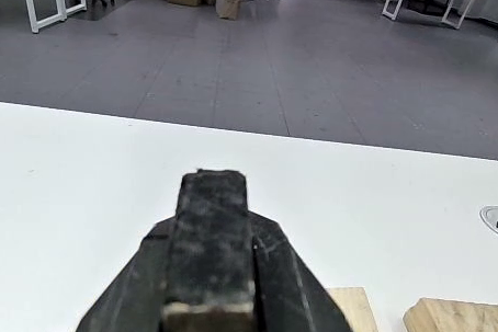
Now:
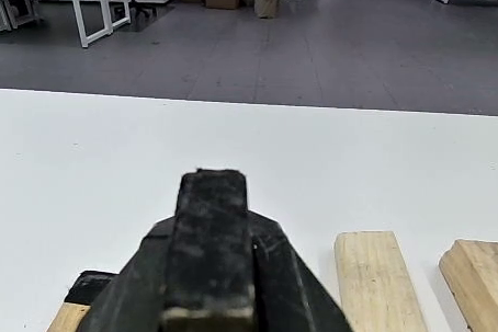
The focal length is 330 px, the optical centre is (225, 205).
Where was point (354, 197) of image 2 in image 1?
[324, 242]
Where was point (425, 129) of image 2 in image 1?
[384, 167]
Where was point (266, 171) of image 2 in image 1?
hidden
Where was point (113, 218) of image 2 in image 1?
[76, 266]
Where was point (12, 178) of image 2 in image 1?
out of view
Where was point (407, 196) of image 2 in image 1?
[372, 241]
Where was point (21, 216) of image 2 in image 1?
out of view
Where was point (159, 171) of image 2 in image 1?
[126, 207]
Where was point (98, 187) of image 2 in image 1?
[58, 227]
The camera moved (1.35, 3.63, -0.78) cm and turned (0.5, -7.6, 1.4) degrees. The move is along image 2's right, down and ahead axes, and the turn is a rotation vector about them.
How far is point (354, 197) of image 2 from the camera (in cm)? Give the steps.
Same point in image 1: (324, 242)
Lens distortion: small
Without the rotation = (324, 242) rotated by (-0.5, 7.6, -1.4) degrees = (375, 244)
Parallax in y = 244 - 197 = 47 px
Pixels from centre = 244 - 205 = 39 px
Depth = (focal length * move down - pixels from centre * move ahead) / parallax = (330 * 3.63 - 39 * (-0.78)) / 47 = (1197.9 - (-30.42)) / 47 = 1228.32 / 47 = 26.1 cm
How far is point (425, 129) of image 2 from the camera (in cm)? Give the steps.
Same point in image 1: (384, 167)
Lens distortion: small
Without the rotation = (384, 167) rotated by (-0.5, 7.6, -1.4) degrees = (441, 162)
Parallax in y = 162 - 129 = 33 px
Pixels from centre = 162 - 205 = -43 px
Depth = (focal length * move down - pixels from centre * move ahead) / parallax = (330 * 3.63 - (-43) * (-0.78)) / 33 = (1197.9 - 33.54) / 33 = 1164.36 / 33 = 35.3 cm
